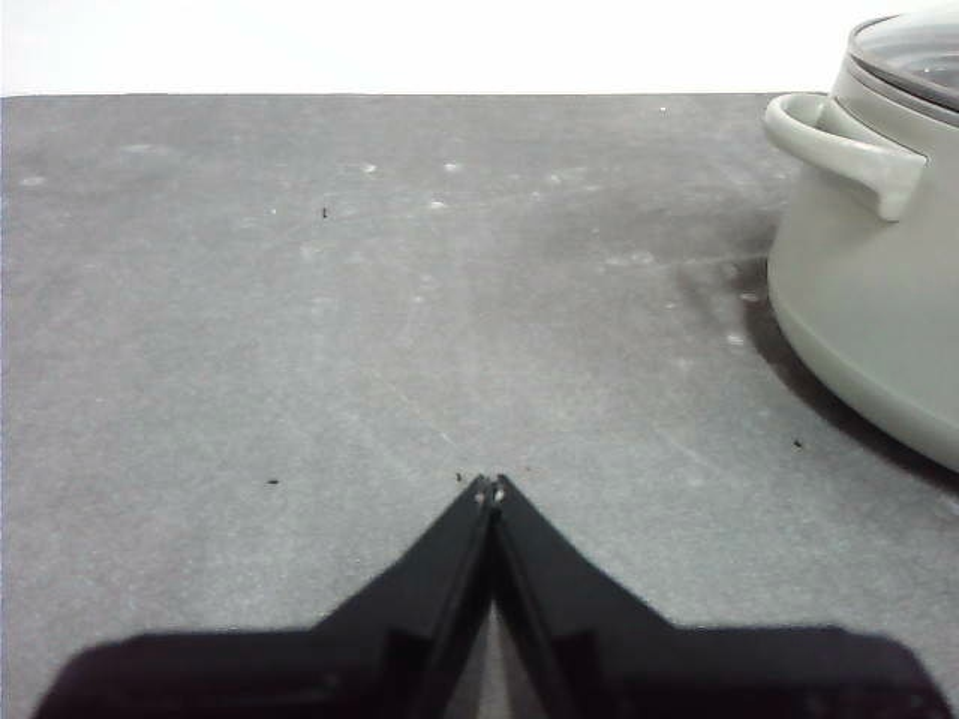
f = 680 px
<question>How far left or right of the fingertips is the pot @ <863, 258>? (Unit: cm) No need to be exact.</question>
<answer>14 centimeters to the right.</answer>
<question>From the tips of the fingers, how far is it to the lid @ <910, 51>? (Unit: cm) No need to be exact.</question>
<answer>About 33 centimeters.</answer>
<question>How far ahead of the fingertips is the pot @ <863, 258>, measured along the gripper's pointing direction? (Unit: cm) No need to be exact.</question>
<answer>About 14 centimeters.</answer>
